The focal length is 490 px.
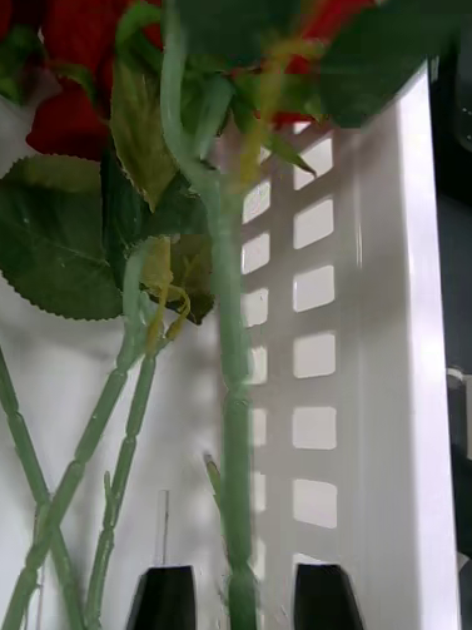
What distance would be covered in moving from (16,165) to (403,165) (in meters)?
0.125

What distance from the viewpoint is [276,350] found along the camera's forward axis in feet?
0.631

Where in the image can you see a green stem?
[234,433]

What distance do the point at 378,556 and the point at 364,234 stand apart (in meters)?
0.099

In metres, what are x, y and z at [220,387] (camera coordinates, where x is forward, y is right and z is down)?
(0.221, -0.007, 0.033)

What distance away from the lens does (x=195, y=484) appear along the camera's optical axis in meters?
0.206

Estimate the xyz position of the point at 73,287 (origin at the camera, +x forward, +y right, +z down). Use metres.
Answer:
(0.174, -0.058, -0.010)

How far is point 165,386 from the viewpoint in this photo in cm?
20.9

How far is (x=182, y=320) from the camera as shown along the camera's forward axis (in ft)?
0.703

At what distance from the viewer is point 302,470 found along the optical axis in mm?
170

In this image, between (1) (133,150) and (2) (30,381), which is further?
(2) (30,381)

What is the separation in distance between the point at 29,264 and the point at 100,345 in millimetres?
48

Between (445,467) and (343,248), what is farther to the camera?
(343,248)

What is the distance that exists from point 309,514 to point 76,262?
0.390 feet

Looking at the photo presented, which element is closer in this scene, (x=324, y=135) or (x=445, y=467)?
(x=445, y=467)

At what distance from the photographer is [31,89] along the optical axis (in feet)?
0.676

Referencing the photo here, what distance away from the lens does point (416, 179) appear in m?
0.154

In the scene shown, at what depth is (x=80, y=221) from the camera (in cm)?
17.6
